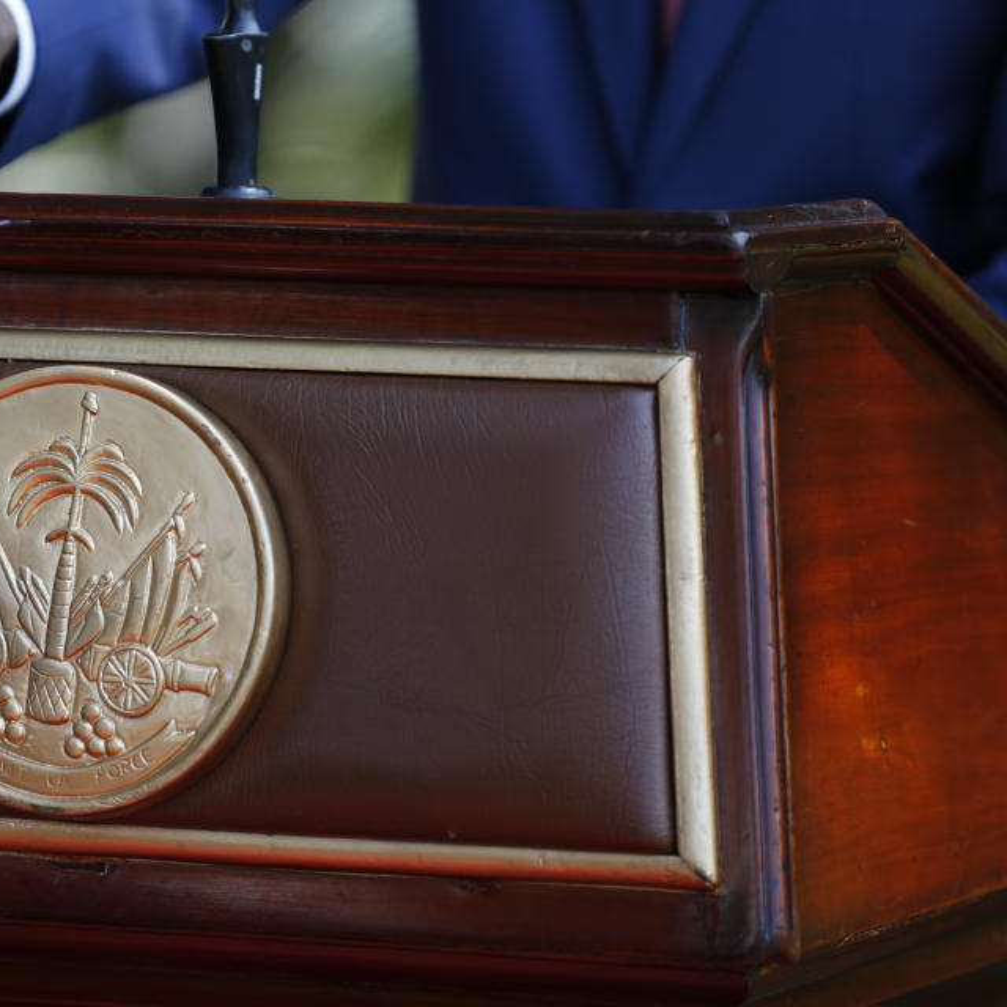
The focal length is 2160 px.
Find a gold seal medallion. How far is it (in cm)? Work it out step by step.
Position in the image: (77, 590)
Edge pixels: (52, 814), (103, 370)
Apparent size = √((103 - 52)² + (814 - 370)²) = 447 px
True size ≈ 26.0 cm
Depth = focal length × true size / apparent size = 2160 × 26.0 / 447 = 125.6 cm
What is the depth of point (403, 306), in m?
1.273
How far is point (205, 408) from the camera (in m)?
1.267
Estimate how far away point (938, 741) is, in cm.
129.6
